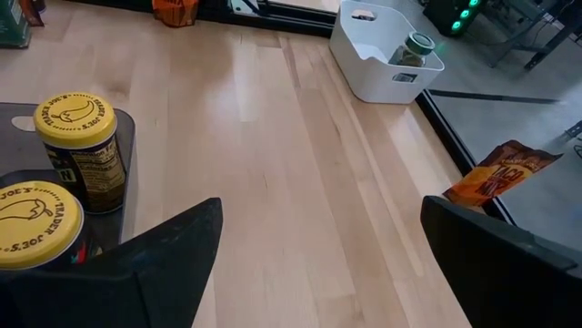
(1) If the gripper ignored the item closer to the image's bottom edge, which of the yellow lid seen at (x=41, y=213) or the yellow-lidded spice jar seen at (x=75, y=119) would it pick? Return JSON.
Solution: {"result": "the yellow-lidded spice jar"}
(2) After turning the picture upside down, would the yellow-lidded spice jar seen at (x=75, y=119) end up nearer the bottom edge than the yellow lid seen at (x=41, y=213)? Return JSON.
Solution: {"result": "yes"}
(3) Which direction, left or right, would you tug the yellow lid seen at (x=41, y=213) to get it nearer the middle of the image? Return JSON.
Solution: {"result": "right"}
